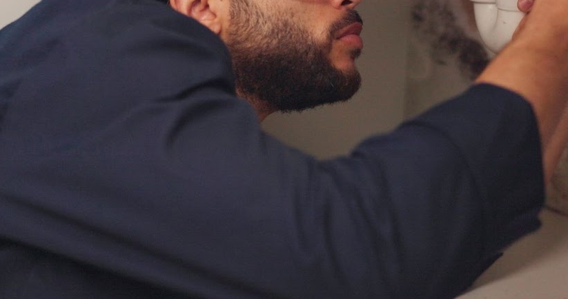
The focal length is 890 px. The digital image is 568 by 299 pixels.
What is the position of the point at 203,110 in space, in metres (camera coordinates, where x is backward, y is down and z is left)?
(-0.69, -0.03, 0.06)

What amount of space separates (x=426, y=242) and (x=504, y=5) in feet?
1.50

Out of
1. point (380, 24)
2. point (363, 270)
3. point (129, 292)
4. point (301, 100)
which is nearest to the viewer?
point (363, 270)

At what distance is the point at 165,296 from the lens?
878mm

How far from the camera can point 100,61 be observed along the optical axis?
0.71 m

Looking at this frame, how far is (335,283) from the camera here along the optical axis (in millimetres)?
639

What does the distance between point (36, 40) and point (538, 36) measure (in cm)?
43

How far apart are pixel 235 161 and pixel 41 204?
6.6 inches

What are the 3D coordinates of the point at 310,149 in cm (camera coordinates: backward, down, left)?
(-146, 0, -4)

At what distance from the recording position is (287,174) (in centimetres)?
66

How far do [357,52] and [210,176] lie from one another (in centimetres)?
49

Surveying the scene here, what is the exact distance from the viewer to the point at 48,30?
761mm

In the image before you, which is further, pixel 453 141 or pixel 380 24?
pixel 380 24

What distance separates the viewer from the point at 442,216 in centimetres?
65

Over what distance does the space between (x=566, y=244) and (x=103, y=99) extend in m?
0.90

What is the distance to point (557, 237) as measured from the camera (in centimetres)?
138

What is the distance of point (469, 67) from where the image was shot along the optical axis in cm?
148

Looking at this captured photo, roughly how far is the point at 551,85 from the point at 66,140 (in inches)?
15.2

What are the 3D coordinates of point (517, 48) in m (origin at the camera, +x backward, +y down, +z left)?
(-0.74, -0.08, -0.19)

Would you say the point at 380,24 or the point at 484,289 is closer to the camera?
the point at 484,289

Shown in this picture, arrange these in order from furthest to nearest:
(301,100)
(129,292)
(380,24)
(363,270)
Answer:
1. (380,24)
2. (301,100)
3. (129,292)
4. (363,270)

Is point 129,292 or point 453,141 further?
point 129,292

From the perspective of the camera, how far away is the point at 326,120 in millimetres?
1460
